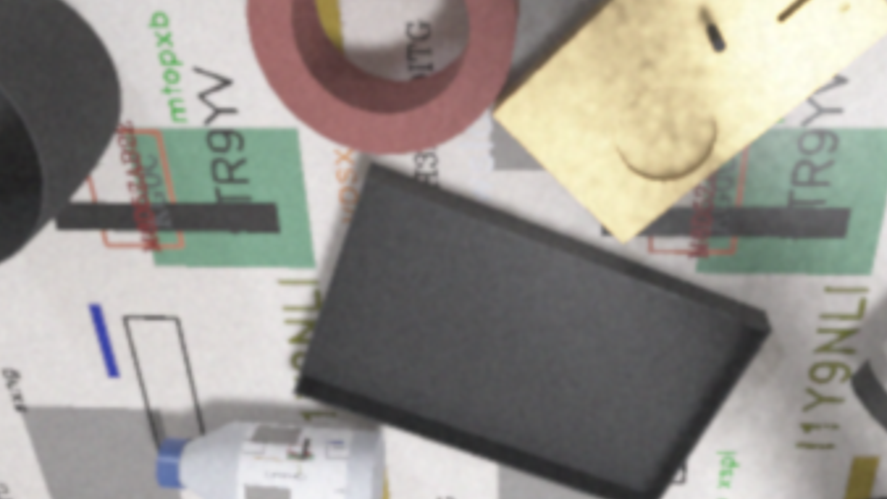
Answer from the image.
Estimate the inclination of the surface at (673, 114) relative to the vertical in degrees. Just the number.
90
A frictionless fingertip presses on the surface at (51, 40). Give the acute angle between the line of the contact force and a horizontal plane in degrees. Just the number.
4
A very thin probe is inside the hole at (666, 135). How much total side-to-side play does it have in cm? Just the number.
4.7
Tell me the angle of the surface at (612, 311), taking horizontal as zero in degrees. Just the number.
0
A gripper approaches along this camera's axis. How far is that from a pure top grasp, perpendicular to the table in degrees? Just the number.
28
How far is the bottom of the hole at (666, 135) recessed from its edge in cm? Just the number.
0.7
